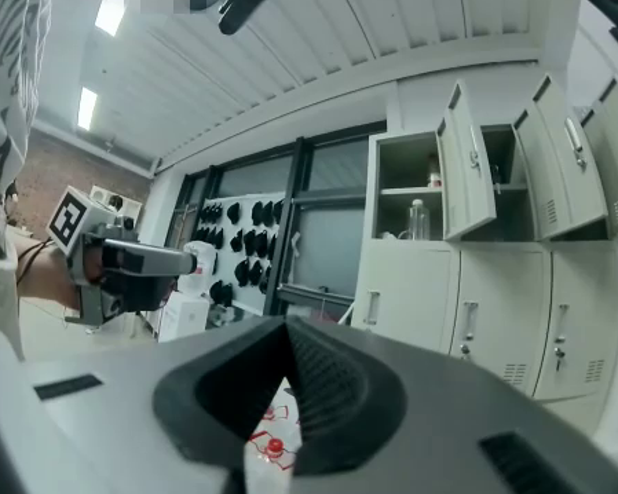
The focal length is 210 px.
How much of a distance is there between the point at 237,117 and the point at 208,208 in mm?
1338

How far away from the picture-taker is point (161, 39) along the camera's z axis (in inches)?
38.46

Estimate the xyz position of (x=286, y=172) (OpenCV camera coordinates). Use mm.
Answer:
(-233, -809, 2155)

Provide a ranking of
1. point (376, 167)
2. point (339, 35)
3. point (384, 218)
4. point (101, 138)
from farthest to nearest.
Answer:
1. point (101, 138)
2. point (339, 35)
3. point (384, 218)
4. point (376, 167)

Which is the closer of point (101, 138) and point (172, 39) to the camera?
point (172, 39)

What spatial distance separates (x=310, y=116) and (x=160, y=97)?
192.6cm

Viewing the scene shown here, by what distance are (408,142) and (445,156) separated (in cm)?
18.8

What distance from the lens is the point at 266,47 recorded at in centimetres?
118.0

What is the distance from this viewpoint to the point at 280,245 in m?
1.812

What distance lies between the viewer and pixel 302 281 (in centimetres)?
177.1

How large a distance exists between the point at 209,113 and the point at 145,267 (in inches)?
106.62

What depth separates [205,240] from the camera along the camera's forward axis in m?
2.620

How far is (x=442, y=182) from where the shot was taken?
0.631 meters

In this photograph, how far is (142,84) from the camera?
1.477 m

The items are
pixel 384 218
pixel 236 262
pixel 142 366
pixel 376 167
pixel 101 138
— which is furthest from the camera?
pixel 101 138

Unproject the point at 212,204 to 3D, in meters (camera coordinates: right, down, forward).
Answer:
(-1.377, -0.589, 2.726)

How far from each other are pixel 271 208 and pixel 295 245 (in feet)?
1.688

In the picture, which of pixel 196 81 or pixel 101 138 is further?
pixel 101 138

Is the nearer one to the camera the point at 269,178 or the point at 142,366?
the point at 142,366

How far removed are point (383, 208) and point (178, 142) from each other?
353.2 centimetres

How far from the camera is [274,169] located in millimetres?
2288

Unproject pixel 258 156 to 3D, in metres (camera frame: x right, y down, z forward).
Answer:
(-0.634, -1.142, 2.396)

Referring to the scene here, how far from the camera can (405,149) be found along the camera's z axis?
0.806 m
